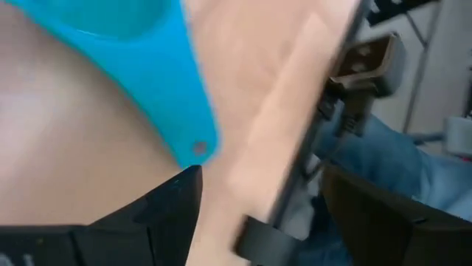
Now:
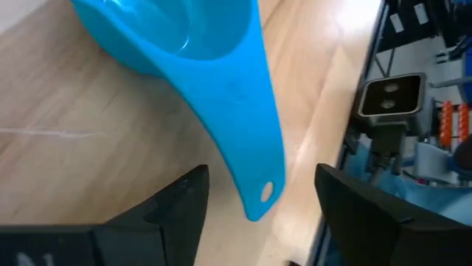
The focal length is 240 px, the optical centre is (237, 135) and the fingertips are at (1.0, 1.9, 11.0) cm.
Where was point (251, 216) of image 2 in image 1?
[183, 162]
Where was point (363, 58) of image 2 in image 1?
[344, 24]
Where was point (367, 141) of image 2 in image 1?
[339, 106]
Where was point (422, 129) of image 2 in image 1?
[391, 89]
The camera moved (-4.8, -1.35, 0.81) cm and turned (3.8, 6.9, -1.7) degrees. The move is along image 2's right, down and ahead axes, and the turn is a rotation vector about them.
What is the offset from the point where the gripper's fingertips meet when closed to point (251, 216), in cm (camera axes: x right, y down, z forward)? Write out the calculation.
Match in image 1: (183, 162)
Lens distortion: small
Without the rotation = (183, 162) rotated by (-3.8, -6.9, 1.7) degrees = (150, 177)
Parallax in x = 150 - 251 = -101 px
Pixels from centre = 150 - 237 = -87 px
Depth = (focal length * move right - pixels from centre * move ahead) / parallax = (240 * (-4.8) - (-87) * 0.81) / (-101) = (-1152 - (-70.47)) / (-101) = -1081.53 / (-101) = 10.7 cm
Right of the camera = (x - centre x) * depth / focal length = (251 - 237) * 10.7 / 240 = 0.6 cm
Down from the camera = (y - centre y) * depth / focal length = (216 - 135) * 10.7 / 240 = 3.6 cm
From the fingertips = (right, down, depth) - fingertips = (0.6, 3.6, 10.7) - (1.0, 1.9, 11.0) = (-0.4, 1.7, -0.3) cm
Would closing now pinch that exact spot? maybe
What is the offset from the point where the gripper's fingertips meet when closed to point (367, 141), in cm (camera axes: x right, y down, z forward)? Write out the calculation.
Match in image 1: (339, 106)
Lens distortion: small
Without the rotation = (339, 106) rotated by (-3.8, -6.9, 1.7) degrees = (306, 125)
Parallax in x = 306 - 367 = -61 px
Pixels from centre = 306 - 237 = 69 px
Depth = (focal length * move right - pixels from centre * move ahead) / parallax = (240 * (-4.8) - 69 * 0.81) / (-61) = (-1152 - 55.89) / (-61) = -1207.89 / (-61) = 19.8 cm
Right of the camera = (x - centre x) * depth / focal length = (367 - 237) * 19.8 / 240 = 10.7 cm
Down from the camera = (y - centre y) * depth / focal length = (141 - 135) * 19.8 / 240 = 0.5 cm
From the fingertips = (right, down, depth) - fingertips = (10.7, 0.5, 19.8) - (1.0, 1.9, 11.0) = (9.7, -1.4, 8.8) cm
Would closing now pinch that exact spot? no
